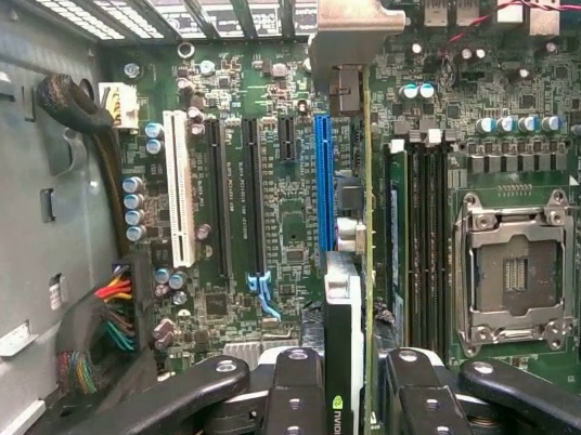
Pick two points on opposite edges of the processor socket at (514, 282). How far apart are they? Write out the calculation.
Real size ≈ 8.4 cm
Opposite edges: (512, 207), (516, 341)
Apparent size = √((516 - 512)² + (341 - 207)²) = 134 px
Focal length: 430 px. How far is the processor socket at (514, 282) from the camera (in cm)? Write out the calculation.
Distance from the camera = focal length × real size / apparent size = 430 × 8.4 / 134 = 27.0 cm
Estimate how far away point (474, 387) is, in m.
0.095
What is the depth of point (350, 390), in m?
0.124
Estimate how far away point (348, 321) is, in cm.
12.4
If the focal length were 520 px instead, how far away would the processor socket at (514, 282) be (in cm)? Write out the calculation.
Distance from the camera = focal length × real size / apparent size = 520 × 8.4 / 134 = 32.6 cm
